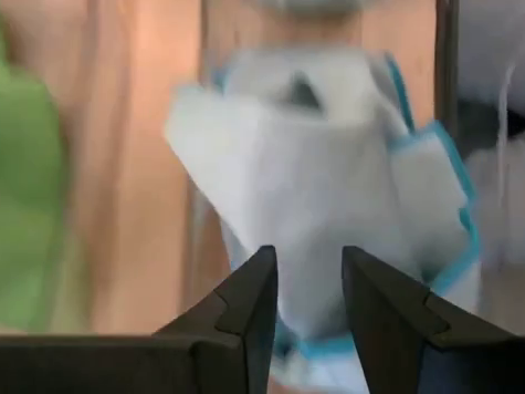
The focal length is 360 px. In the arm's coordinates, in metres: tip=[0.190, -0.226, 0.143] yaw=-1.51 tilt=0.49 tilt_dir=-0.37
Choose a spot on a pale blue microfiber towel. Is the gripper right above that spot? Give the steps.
Pale blue microfiber towel: at (308, 184)
Where the gripper would land: (289, 255)
Offset right in the picture ≈ 0.006 m
Offset up in the picture ≈ 0.027 m
Picture right, in the arm's axes = (cos(yaw), sin(yaw)) = (cos(-1.51), sin(-1.51)) = (0.061, -0.998)
Picture up, in the arm's axes = (-sin(yaw), cos(yaw)) = (0.998, 0.061)
Move = offset right * picture right + offset up * picture up = 0.006 * (0.061, -0.998) + 0.027 * (0.998, 0.061) = (0.027, -0.004) m
Target = tip + move = (0.190, -0.226) + (0.027, -0.004) = (0.217, -0.230) m
Distance to move = sqrt(0.027^2 + (-0.004)^2) = 0.027 m
Lined up (within 0.02 m)? 0.027 >= 0.02, so no
